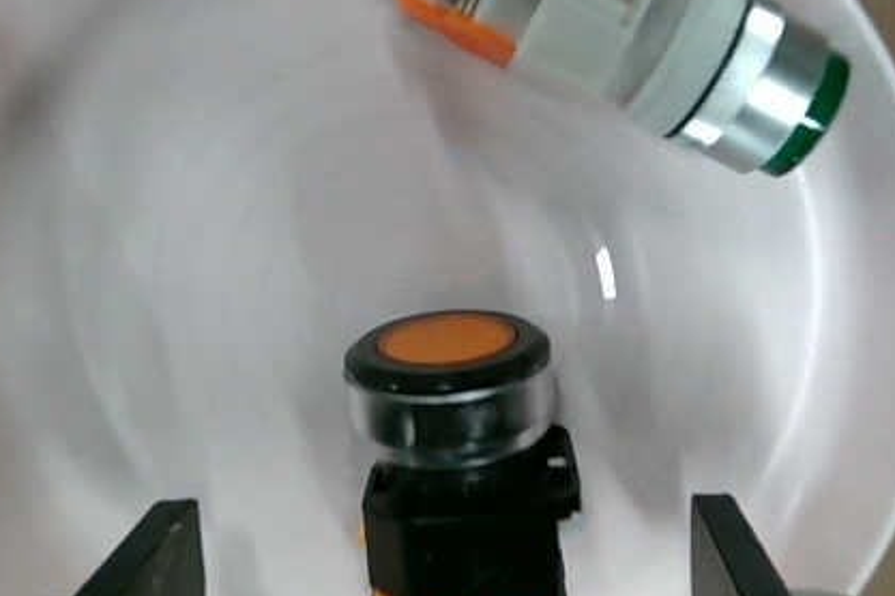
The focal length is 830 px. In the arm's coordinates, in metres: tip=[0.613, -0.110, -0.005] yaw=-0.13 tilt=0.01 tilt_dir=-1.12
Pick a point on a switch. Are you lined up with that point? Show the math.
Switch: pixel (449, 431)
Where the gripper would land: (445, 511)
Offset right in the image: about 0.002 m
Offset up in the image: about 0.030 m
Image right, in the arm's axes = (cos(yaw), sin(yaw)) = (cos(-0.13), sin(-0.13)) = (0.992, -0.130)
Image up, in the arm's axes = (-sin(yaw), cos(yaw)) = (0.130, 0.992)
Move = offset right * image right + offset up * image up = 0.002 * (0.992, -0.130) + 0.030 * (0.130, 0.992) = (0.006, 0.029) m
Goal = tip + move = (0.613, -0.110) + (0.006, 0.029) = (0.619, -0.081) m
Distance to move = sqrt(0.006^2 + 0.029^2) = 0.030 m
Lined up (within 0.02 m)? 0.030 >= 0.02, so no
